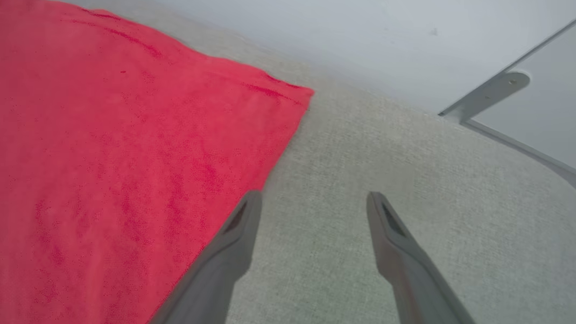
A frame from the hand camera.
<question>At what distance from the camera does the spot at pixel [235, 119] appear? Tell me briefly.</question>
<answer>Seen from the camera, the spot at pixel [235, 119] lies at a depth of 22.1 cm.</answer>
<question>Checking: how far is the spot at pixel [293, 303] from my camera right now? Tell me briefly.</question>
<answer>The spot at pixel [293, 303] sits 18.6 cm from the camera.</answer>
<question>please estimate depth for the spot at pixel [151, 210]
Tell me briefly.</question>
<answer>From the lens, the spot at pixel [151, 210] is about 19.5 cm away.</answer>
<question>I'd like the distance from the camera to the spot at pixel [201, 225]. Tell me briefly.</question>
<answer>From the lens, the spot at pixel [201, 225] is about 19.7 cm away.</answer>
<question>Compute the depth of the spot at pixel [253, 309] in camera coordinates. Tell me briefly.</question>
<answer>In camera coordinates, the spot at pixel [253, 309] has a depth of 18.2 cm.</answer>
<question>How far is the spot at pixel [101, 223] from me, looking through this camera? Tell me briefly.</question>
<answer>In camera coordinates, the spot at pixel [101, 223] has a depth of 18.9 cm.</answer>
<question>Compute the depth of the spot at pixel [72, 316] in camera coordinates. Tell me briefly.</question>
<answer>The depth of the spot at pixel [72, 316] is 17.1 cm.</answer>
